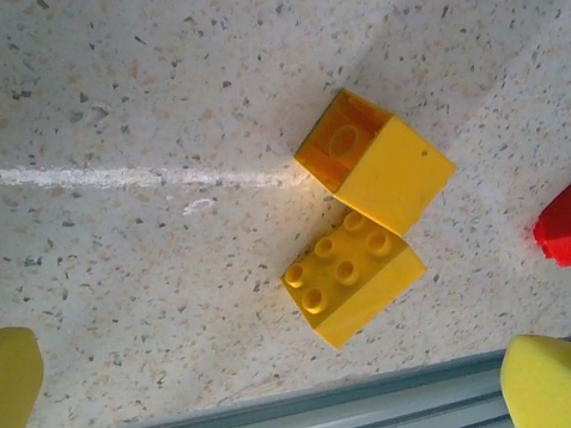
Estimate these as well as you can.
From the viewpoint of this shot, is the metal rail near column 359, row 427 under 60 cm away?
yes
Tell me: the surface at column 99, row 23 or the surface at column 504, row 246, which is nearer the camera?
the surface at column 99, row 23
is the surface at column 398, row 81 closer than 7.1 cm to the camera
no
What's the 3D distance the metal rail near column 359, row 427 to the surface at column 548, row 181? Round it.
18 cm
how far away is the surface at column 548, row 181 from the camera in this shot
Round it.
24 cm
